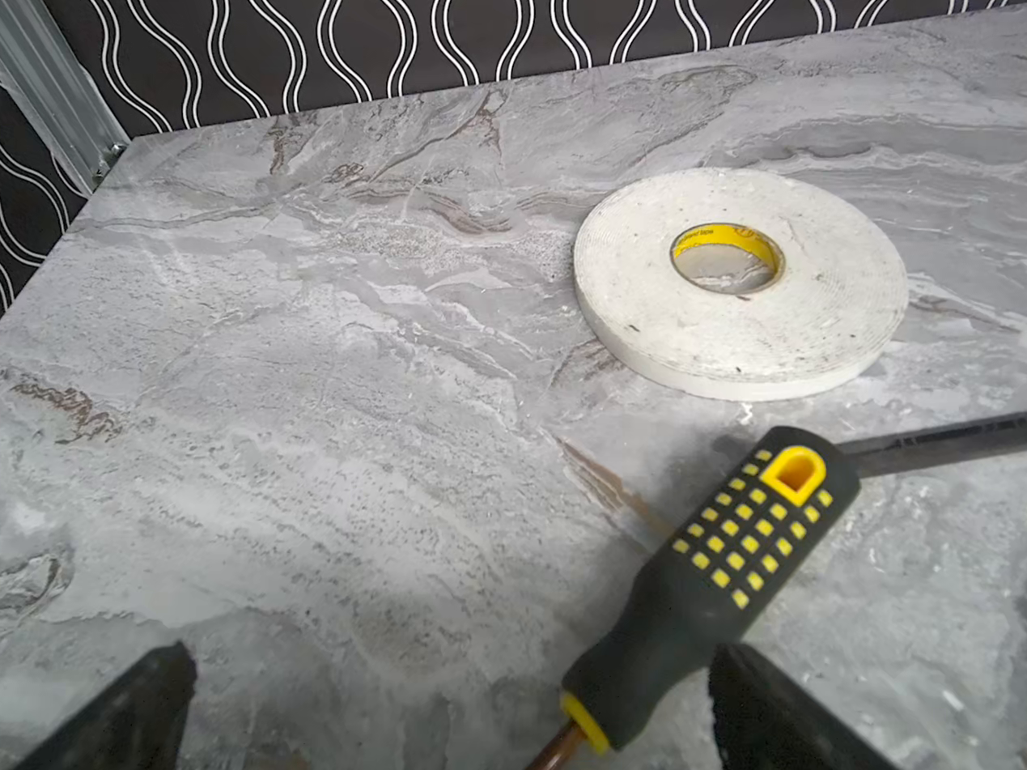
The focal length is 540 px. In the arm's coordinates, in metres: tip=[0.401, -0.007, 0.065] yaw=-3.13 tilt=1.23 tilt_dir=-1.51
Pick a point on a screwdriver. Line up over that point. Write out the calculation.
Screwdriver: at (718, 571)
Spot straight below the gripper: (483, 757)
Error right in the picture ≈ 0.060 m
Error up in the picture ≈ 0.028 m
Picture right, in the arm's axes = (cos(yaw), sin(yaw)) = (cos(-3.13), sin(-3.13)) = (-1.000, -0.012)
Picture up, in the arm's axes = (-sin(yaw), cos(yaw)) = (0.012, -1.000)
Move = error right × picture right + error up × picture up = 0.060 × (-1.000, -0.012) + 0.028 × (0.012, -1.000) = (-0.060, -0.029) m
Target = tip + move = (0.401, -0.007) + (-0.060, -0.029) = (0.341, -0.036) m
Distance to move = √((-0.060)² + (-0.029)²) = 0.067 m
Lined up before moving (within 0.02 m)? 0.067 ≥ 0.02, so no
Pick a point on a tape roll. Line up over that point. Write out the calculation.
Tape roll: at (782, 341)
Spot straight below the gripper: (483, 757)
Error right in the picture ≈ 0.110 m
Error up in the picture ≈ 0.106 m
Picture right, in the arm's axes = (cos(yaw), sin(yaw)) = (cos(-3.13), sin(-3.13)) = (-1.000, -0.012)
Picture up, in the arm's axes = (-sin(yaw), cos(yaw)) = (0.012, -1.000)
Move = error right × picture right + error up × picture up = 0.110 × (-1.000, -0.012) + 0.106 × (0.012, -1.000) = (-0.109, -0.107) m
Target = tip + move = (0.401, -0.007) + (-0.109, -0.107) = (0.292, -0.114) m
Distance to move = √((-0.109)² + (-0.107)²) = 0.153 m
Lined up before moving (within 0.02 m)? 0.153 ≥ 0.02, so no
